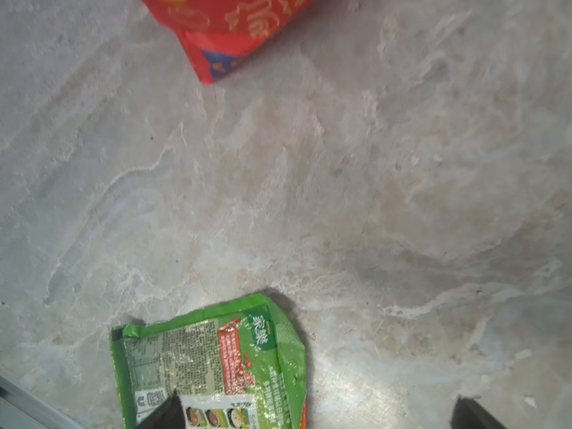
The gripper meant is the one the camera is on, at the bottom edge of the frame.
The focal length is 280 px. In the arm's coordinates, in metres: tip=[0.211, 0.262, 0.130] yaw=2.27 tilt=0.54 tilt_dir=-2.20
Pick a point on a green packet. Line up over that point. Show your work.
Green packet: pixel (224, 356)
Spot straight below the gripper: (340, 334)
Offset right in the picture: about -0.083 m
Offset up in the picture: about -0.015 m
Picture right, in the arm's axes = (cos(yaw), sin(yaw)) = (cos(2.27), sin(2.27)) = (-0.644, 0.765)
Picture up, in the arm's axes = (-sin(yaw), cos(yaw)) = (-0.765, -0.644)
Move = offset right * picture right + offset up * picture up = -0.083 * (-0.644, 0.765) + (-0.015) * (-0.765, -0.644) = (0.065, -0.054) m
Goal = tip + move = (0.211, 0.262) + (0.065, -0.054) = (0.276, 0.208) m
Distance to move = sqrt(0.065^2 + (-0.054)^2) = 0.085 m
Lined up before the move (within 0.02 m)? 0.085 >= 0.02, so no
